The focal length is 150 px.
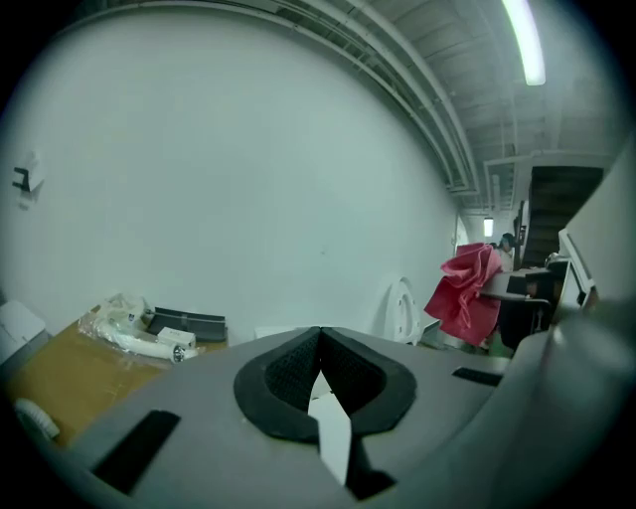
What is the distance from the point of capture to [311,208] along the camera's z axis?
70.6 cm

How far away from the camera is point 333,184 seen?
0.76 m

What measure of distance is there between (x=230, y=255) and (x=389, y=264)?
1.01m

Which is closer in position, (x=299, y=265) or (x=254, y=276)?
(x=254, y=276)

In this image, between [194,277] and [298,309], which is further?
[298,309]

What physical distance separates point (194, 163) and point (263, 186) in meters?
0.30

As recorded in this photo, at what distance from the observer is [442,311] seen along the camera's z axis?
16.3 cm

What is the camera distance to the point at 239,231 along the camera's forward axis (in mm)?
552

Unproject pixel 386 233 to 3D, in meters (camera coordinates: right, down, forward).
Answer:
(0.477, -0.143, 1.015)

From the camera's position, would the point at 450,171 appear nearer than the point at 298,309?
No

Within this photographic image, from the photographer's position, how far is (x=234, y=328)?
1.820 feet

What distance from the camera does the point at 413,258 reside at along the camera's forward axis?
4.174ft

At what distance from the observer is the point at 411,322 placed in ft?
3.23

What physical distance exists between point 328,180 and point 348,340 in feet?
2.60

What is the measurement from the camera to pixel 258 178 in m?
0.57

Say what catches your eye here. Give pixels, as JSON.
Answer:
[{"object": "pink cloth", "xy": [466, 293]}]

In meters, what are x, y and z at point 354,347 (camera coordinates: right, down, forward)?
(0.020, 0.054, 0.077)

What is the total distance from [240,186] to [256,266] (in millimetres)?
337
